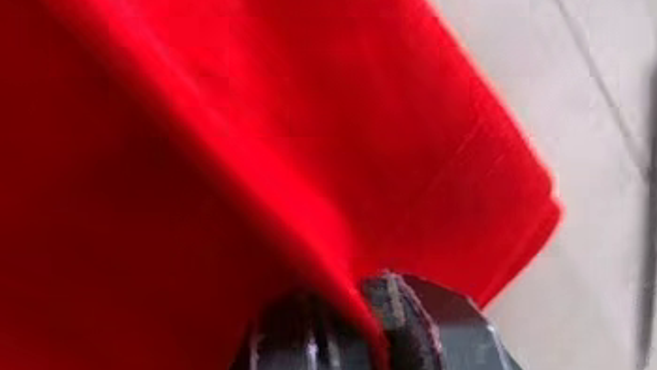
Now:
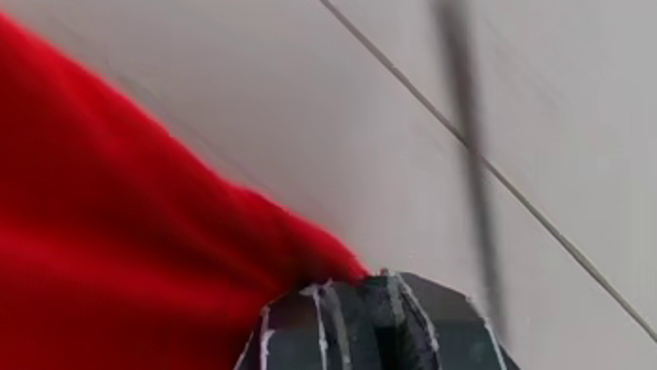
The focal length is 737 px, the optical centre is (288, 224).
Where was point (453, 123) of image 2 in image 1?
[645, 164]
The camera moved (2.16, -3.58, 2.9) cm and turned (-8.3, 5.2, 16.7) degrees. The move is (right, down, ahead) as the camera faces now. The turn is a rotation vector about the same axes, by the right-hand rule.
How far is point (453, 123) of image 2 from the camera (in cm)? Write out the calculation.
Same point in image 1: (645, 164)
Lens distortion: small
With the camera's turn undone = (645, 164) rotated by (8.3, -5.2, -16.7) degrees = (529, -31)
Disparity in y = -31 - 123 = -154 px
Pixels from centre = -31 - 224 = -255 px
Depth = (focal length * move down - pixels from centre * move ahead) / disparity = (737 * (-3.58) - (-255) * 2.9) / (-154) = (-2638.46 - (-739.5)) / (-154) = -1898.96 / (-154) = 12.3 cm
